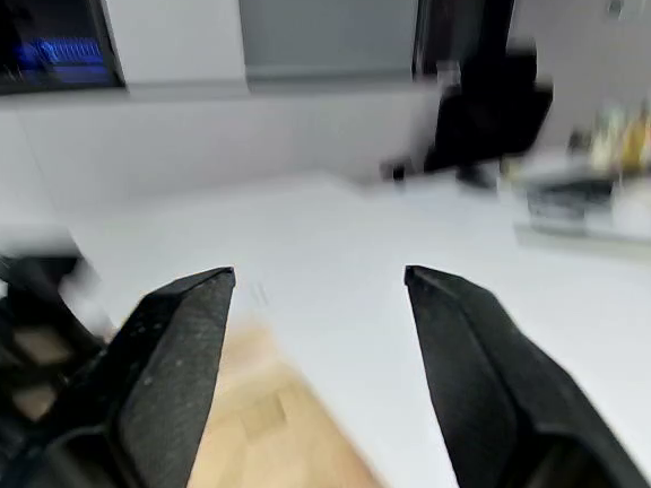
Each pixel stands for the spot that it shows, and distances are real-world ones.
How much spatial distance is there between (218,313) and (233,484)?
20.4 cm

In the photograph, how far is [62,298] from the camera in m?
0.21

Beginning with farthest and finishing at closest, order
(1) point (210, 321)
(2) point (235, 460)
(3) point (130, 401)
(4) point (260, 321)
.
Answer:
(4) point (260, 321) → (2) point (235, 460) → (1) point (210, 321) → (3) point (130, 401)

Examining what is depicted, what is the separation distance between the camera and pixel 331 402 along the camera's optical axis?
0.30m

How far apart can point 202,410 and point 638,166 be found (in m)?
1.20

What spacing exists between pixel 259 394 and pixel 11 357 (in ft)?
0.57

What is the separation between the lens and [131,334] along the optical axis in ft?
0.21

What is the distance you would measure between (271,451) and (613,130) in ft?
3.93

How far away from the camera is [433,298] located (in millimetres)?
81

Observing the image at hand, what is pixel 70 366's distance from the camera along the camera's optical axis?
191 mm

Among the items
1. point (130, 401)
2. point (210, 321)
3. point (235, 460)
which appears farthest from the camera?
point (235, 460)

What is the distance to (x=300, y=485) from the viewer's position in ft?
0.75

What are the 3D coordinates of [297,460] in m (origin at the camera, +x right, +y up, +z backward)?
(-0.020, -0.156, -0.244)

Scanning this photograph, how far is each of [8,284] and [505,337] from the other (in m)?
0.26

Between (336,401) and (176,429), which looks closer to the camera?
(176,429)

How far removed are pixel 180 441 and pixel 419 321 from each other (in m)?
0.06

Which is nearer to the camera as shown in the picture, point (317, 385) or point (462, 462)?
point (462, 462)

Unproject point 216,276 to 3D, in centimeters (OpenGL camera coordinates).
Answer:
(-2.9, -0.9, -9.3)

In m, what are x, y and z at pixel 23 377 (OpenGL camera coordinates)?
(-0.154, -0.069, -0.175)

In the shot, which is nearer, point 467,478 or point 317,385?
point 467,478

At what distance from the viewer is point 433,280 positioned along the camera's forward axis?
0.08 meters

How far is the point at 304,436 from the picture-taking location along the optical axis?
26.0cm

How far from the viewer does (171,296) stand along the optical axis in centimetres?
7.4
